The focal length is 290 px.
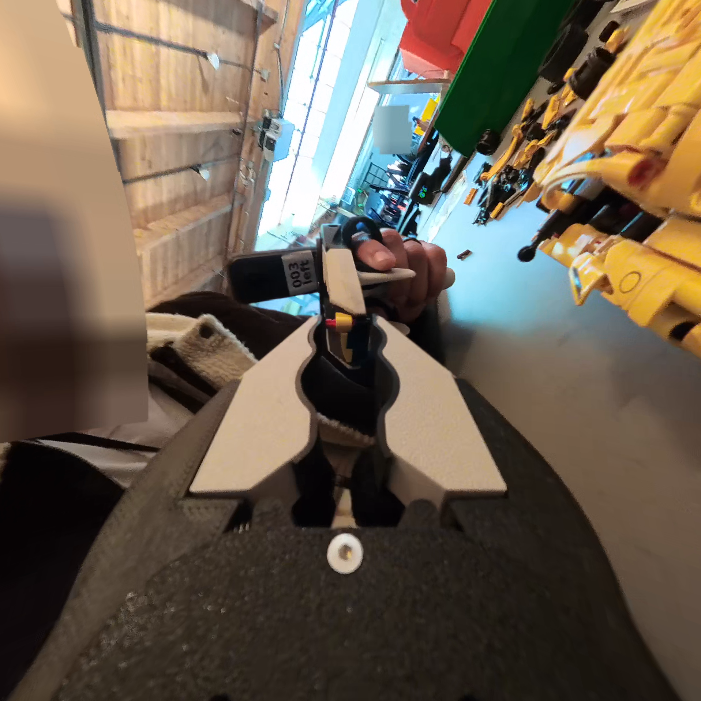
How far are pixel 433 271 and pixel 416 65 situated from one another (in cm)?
112.0

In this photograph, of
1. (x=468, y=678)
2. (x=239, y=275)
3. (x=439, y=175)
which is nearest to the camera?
(x=468, y=678)

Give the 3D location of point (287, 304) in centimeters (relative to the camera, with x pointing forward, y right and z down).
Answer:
(452.4, -98.2, -70.4)

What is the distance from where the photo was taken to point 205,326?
0.992ft

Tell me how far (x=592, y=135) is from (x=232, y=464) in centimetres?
14.1

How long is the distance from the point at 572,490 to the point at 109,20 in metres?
4.089

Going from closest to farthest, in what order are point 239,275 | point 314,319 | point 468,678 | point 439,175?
point 468,678
point 314,319
point 239,275
point 439,175

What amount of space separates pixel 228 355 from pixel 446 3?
1.059 m

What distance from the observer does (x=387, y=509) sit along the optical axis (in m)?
0.209

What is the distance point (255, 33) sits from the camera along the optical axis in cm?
376.2

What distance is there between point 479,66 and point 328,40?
6.695 m

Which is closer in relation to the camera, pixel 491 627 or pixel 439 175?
pixel 491 627

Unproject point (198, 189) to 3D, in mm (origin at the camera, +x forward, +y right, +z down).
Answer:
(4350, -2258, -2374)

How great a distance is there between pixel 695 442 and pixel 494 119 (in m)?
0.542

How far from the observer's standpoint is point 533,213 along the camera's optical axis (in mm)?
253

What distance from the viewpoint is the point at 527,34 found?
1.274 feet

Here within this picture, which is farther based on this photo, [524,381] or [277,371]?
[524,381]

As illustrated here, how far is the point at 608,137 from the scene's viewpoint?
88mm

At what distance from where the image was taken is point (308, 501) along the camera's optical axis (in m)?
0.292

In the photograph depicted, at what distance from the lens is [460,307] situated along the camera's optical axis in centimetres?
30.8

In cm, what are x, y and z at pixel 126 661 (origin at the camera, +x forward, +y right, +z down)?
(3.9, -3.0, 4.1)

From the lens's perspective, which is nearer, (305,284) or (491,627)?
(491,627)

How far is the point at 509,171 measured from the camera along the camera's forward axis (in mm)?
335
